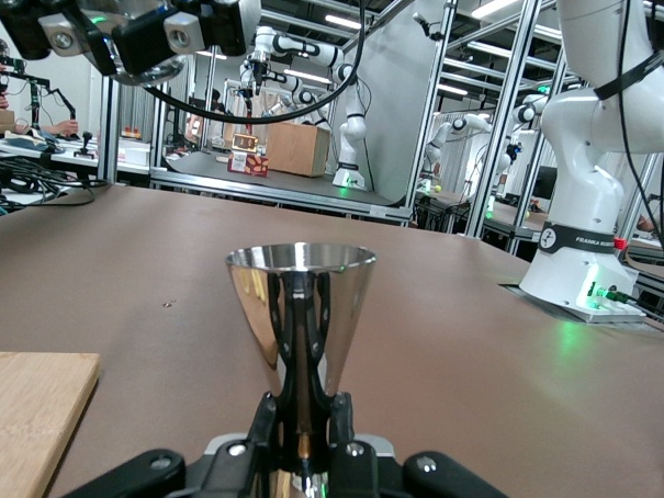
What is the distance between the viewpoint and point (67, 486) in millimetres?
230

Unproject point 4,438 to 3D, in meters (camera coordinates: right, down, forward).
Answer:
(-0.181, 0.105, 0.232)

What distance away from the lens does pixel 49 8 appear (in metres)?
0.288

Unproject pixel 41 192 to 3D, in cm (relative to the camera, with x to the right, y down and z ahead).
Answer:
(-67.4, -13.1, 98.0)

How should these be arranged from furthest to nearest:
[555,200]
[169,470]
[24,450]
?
[555,200] → [24,450] → [169,470]

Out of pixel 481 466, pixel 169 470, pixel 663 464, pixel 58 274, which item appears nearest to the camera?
pixel 169 470

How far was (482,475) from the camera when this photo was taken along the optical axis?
0.982 feet

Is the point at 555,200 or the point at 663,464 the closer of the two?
the point at 663,464

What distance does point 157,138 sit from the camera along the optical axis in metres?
1.849

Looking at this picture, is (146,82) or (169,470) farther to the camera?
(146,82)

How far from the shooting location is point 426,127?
1.997 m

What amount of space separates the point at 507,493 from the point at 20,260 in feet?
1.962

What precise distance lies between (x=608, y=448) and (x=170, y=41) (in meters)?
0.480

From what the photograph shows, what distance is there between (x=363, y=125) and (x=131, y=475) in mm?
2584

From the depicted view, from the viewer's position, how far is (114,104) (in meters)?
1.172

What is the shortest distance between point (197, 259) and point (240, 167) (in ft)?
5.975

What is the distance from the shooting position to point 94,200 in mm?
993

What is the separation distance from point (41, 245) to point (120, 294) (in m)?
0.219

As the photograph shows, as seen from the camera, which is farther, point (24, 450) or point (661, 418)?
point (661, 418)

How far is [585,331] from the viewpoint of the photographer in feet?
2.194

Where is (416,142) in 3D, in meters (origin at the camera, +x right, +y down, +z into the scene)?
(0.410, -0.518, 2.068)

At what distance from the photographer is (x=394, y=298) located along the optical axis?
26.21 inches
